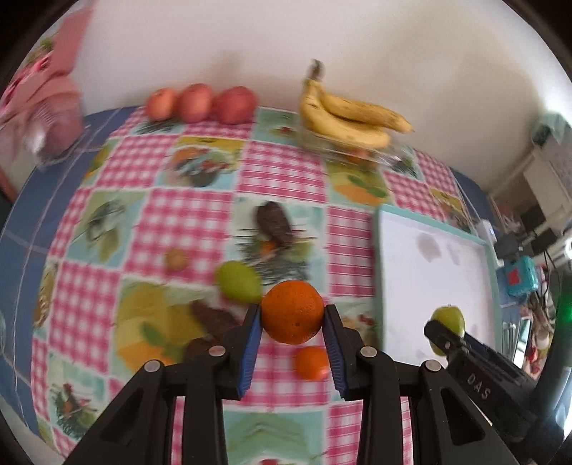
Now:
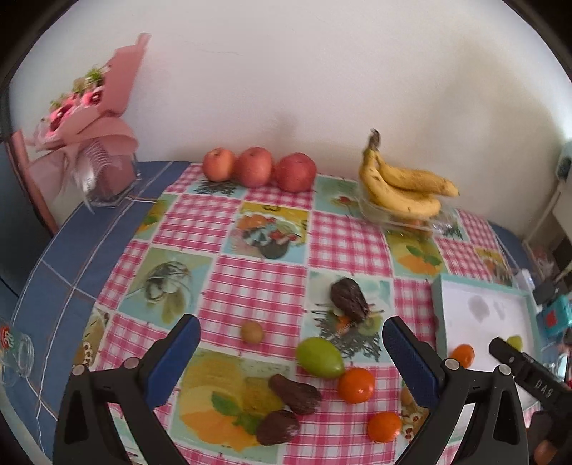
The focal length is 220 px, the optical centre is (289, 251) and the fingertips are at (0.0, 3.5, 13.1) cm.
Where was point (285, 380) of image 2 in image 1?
[203, 305]
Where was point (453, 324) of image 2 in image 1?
[395, 258]
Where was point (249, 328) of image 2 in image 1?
[170, 254]
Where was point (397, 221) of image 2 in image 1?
[337, 149]
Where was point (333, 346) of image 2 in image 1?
[253, 271]
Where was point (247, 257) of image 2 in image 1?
[178, 187]
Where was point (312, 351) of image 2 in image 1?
[230, 275]
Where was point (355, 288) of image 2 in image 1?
[278, 211]
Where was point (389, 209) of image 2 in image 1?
[327, 136]
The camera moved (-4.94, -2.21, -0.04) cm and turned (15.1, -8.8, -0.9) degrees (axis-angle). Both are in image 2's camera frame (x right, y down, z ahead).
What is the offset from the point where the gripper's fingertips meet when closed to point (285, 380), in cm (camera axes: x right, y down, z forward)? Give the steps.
Same point in image 1: (203, 305)
Lens distortion: too large to triangulate
Depth by eye ≈ 18.3 cm
Right of the camera ≈ -0.4 cm
Down from the camera ≈ 12.2 cm
From the fingertips = (right, down, depth) - fingertips = (-0.4, 12.2, 18.3) - (0.0, 3.5, 13.1) = (-0.4, 8.7, 5.2) cm
Would closing now pinch that exact spot? no
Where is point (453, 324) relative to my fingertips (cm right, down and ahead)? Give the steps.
Same point in image 1: (395, 258)
Lens distortion: too large to triangulate
Depth by eye ≈ 23.5 cm
Right of the camera ≈ 23.1 cm
Down from the camera ≈ 10.2 cm
From the fingertips = (right, down, depth) - fingertips = (23.1, 10.2, 23.5) - (0.0, 3.5, 13.1) = (23.1, 6.7, 10.4) cm
Would closing now pinch that exact spot? no
